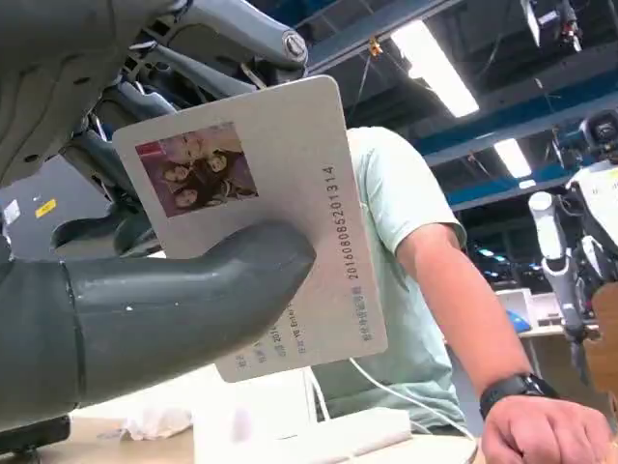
Give me the range from the camera to point 426,317.
The camera is 0.766m from point 426,317.
Between point 387,227 and point 247,408, what's the distance?
It's about 0.342m.
Is the camera closer to point 572,199 than to point 365,367? Return a boolean.
False
Has point 387,227 got more than 1m of space between it and the camera? Return a boolean.
False
Of point 247,408 and point 343,405, is the latter farther from the camera? Return a boolean.
True
Can you tell how far point 597,136 is from the camera?
Point 597,136 sits about 2.098m away.
Measure how far point 597,136 and point 572,199 are from each other.
Roughly 0.451m in a straight line.
what is distance between point 426,317 and point 343,405
They're about 0.217m apart.
